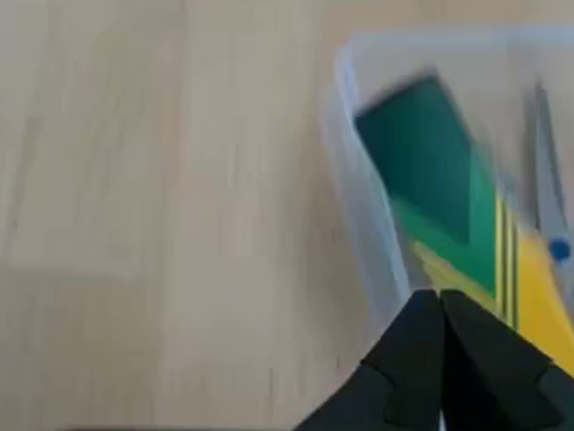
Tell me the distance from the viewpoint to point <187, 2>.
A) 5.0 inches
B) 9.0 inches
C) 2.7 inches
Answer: B
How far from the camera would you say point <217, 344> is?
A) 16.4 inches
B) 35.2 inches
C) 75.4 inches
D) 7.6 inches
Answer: D
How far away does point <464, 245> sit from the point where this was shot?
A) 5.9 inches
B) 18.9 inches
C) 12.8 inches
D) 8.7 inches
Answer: A
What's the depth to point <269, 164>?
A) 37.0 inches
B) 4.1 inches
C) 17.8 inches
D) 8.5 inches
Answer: D
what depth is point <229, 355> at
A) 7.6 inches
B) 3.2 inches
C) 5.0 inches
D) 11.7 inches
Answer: A
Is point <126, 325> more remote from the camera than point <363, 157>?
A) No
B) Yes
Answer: A
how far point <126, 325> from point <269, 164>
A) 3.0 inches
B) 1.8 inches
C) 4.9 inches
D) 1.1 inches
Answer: A
